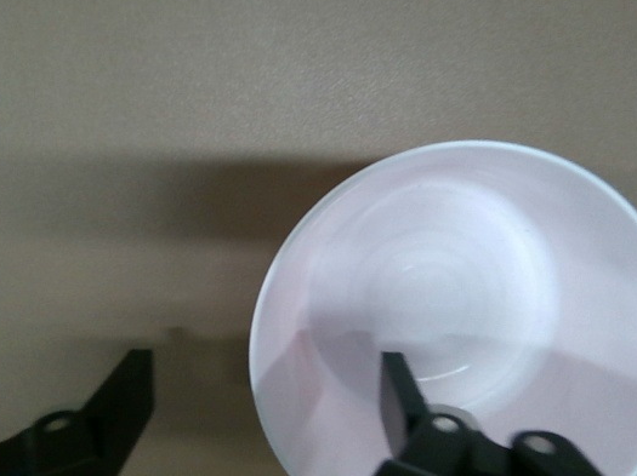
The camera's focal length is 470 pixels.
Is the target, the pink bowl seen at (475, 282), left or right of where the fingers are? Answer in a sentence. To center on the pink bowl seen at (475, 282), the arm must translate right.
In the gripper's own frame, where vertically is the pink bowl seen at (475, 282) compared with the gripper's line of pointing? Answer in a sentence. In end-effector coordinates, the vertical delta from the gripper's pointing axis to the pink bowl seen at (475, 282) is 27 mm up.
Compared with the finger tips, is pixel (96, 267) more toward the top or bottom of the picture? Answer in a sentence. Pixel (96, 267) is nearer the top of the picture than the finger tips.
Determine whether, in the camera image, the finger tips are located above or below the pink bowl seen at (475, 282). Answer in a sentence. The finger tips appear below the pink bowl seen at (475, 282) in the camera image.
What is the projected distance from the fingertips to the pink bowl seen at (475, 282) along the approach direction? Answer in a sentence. Measured along the approach axis, the fingertips are short of the pink bowl seen at (475, 282) by 11 mm.
